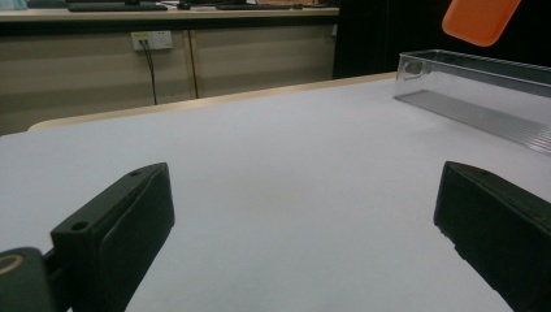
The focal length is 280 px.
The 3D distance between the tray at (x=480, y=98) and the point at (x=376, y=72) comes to 111.0 centimetres.
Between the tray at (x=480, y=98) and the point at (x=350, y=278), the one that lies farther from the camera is the tray at (x=480, y=98).
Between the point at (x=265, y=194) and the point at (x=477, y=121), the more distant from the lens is the point at (x=477, y=121).
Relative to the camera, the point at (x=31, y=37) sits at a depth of 108.8 centimetres.
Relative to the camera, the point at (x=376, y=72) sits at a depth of 139.3 centimetres.
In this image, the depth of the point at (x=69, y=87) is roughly 121.7 centimetres.
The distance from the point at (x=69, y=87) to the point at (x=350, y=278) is 145.3 centimetres.
